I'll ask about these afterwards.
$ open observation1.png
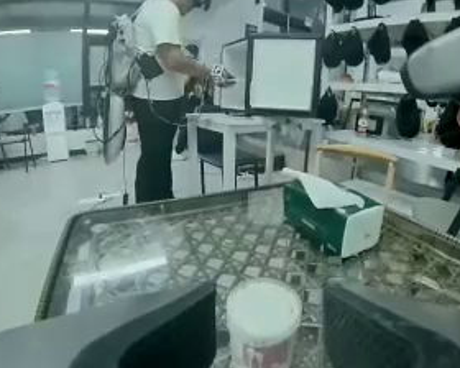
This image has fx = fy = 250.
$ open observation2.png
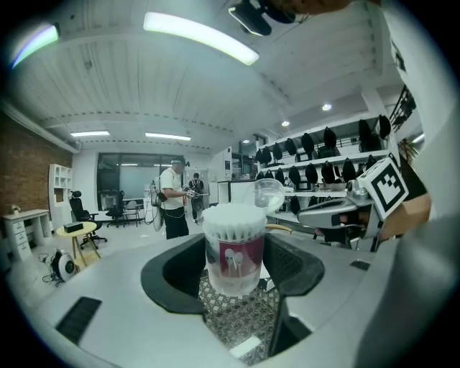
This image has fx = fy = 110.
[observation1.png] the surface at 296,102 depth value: 4.1 ft
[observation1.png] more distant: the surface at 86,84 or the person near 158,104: the surface at 86,84
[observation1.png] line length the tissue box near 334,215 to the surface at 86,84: 15.1 ft
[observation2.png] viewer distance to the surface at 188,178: 13.1 ft
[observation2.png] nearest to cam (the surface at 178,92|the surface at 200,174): the surface at 178,92
